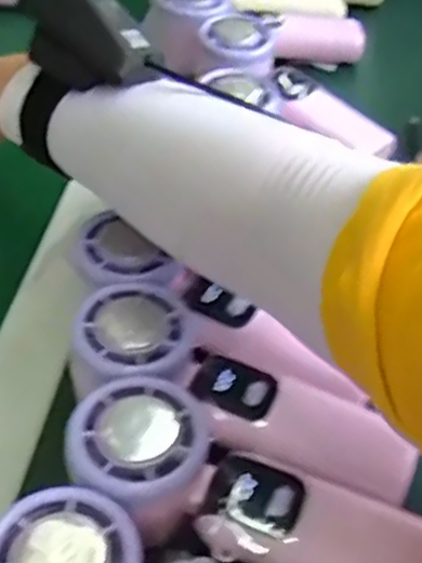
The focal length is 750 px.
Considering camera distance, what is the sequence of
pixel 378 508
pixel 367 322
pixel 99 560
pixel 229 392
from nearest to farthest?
pixel 367 322
pixel 99 560
pixel 378 508
pixel 229 392

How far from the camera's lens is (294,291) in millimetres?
301

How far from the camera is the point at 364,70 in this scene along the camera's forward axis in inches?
24.81

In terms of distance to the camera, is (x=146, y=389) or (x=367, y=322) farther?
(x=146, y=389)

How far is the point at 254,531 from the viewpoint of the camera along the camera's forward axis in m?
0.303

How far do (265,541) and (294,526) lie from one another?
0.013 metres

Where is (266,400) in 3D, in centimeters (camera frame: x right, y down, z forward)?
(2.6, 5.4, 34.0)

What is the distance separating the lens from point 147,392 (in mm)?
321

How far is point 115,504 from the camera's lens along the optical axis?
28.4 cm

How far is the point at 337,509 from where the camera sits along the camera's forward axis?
308 mm

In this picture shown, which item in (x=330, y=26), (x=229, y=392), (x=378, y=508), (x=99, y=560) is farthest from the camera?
(x=330, y=26)

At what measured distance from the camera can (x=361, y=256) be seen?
0.231 m

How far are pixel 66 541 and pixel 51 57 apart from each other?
0.712 feet

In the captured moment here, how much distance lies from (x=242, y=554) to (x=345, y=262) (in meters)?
0.134

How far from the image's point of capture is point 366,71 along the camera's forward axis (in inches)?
24.83

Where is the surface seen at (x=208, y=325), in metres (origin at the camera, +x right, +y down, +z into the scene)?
(-0.001, 0.022, 0.374)

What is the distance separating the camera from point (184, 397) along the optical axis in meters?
0.318

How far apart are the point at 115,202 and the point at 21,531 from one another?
0.153m

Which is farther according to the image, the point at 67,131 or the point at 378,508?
the point at 67,131

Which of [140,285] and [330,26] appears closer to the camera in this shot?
[140,285]

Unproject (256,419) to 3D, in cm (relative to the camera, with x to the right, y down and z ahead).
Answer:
(2.1, 6.1, 33.2)

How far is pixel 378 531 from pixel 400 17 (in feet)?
2.063

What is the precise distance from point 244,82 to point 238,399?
0.794 feet
